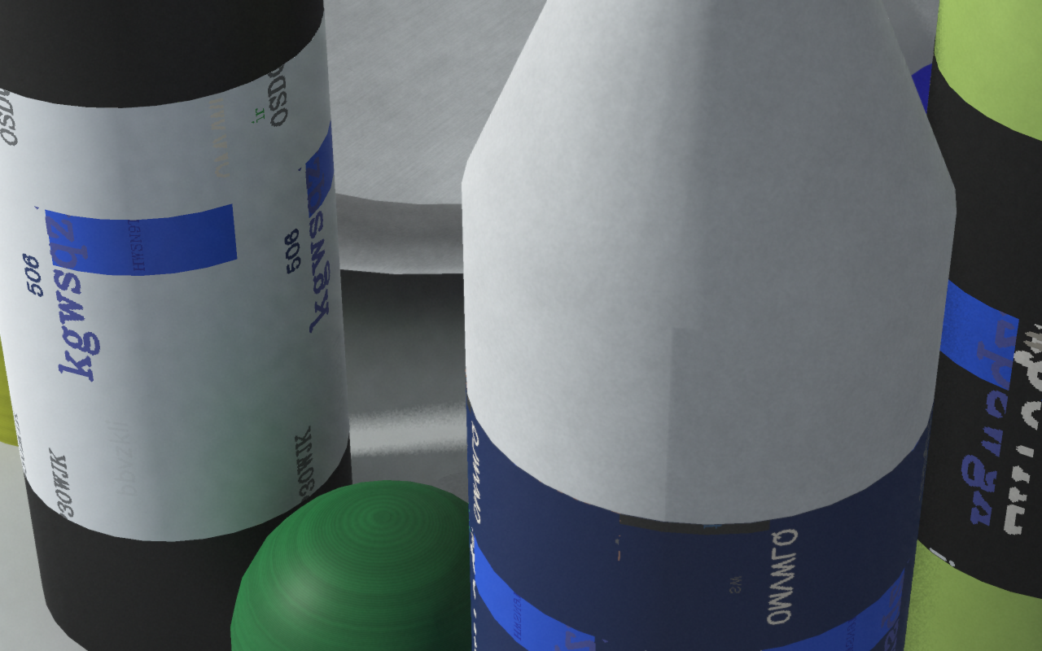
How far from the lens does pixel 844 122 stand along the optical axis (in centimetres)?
33.2

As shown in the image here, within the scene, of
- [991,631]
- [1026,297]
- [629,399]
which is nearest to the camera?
[629,399]

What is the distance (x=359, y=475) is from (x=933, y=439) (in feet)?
0.536

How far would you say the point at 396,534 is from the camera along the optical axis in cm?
48.1

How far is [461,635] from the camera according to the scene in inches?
18.70

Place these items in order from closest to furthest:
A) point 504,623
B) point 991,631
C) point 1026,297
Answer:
1. point 504,623
2. point 1026,297
3. point 991,631

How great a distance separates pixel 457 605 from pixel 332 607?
0.025m

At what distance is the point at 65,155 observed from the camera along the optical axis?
463 mm

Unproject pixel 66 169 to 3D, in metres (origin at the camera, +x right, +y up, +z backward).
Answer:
(-0.090, 0.031, -0.465)

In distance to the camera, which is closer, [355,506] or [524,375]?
[524,375]

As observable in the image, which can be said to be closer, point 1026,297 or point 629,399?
point 629,399

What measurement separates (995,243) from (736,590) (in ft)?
0.426

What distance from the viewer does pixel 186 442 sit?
19.84 inches

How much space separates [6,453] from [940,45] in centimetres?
27.4

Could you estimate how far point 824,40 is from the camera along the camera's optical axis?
329 millimetres

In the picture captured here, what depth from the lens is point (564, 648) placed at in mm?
379

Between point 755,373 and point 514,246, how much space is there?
40mm

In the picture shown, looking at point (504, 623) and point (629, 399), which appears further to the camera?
point (504, 623)

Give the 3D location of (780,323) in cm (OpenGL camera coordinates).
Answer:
(3.7, 0.0, -33.4)

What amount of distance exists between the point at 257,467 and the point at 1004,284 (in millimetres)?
165

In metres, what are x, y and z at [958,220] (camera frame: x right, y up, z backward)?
(0.087, 0.021, -0.469)

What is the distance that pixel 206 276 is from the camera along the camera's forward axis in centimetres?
48.1

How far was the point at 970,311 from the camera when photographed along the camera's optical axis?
475 millimetres
